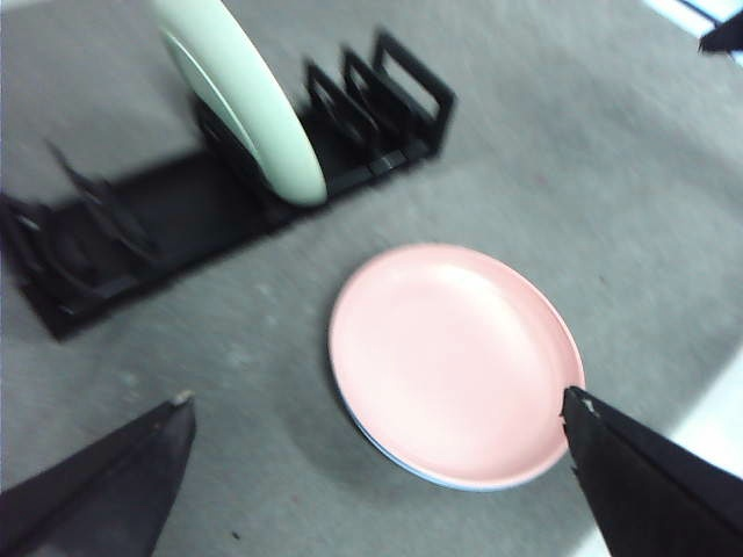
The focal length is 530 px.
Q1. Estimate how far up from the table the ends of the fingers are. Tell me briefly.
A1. The drop is 274 mm.

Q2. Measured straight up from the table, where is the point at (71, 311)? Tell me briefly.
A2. Its height is 24 mm.

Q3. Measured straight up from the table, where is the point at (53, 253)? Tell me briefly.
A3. It's 27 mm up.

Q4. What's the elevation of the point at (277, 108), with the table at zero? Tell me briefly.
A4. Its height is 157 mm.

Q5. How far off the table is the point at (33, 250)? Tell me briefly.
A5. It's 33 mm up.

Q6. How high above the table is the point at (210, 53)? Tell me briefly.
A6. Its height is 178 mm.

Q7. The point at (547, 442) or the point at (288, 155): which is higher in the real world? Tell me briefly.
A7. The point at (288, 155) is higher.

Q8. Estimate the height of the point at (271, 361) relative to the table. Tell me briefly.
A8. It's 0 mm up.

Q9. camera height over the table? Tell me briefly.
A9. The camera is at 391 mm.

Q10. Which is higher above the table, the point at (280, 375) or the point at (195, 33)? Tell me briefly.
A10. It's the point at (195, 33).

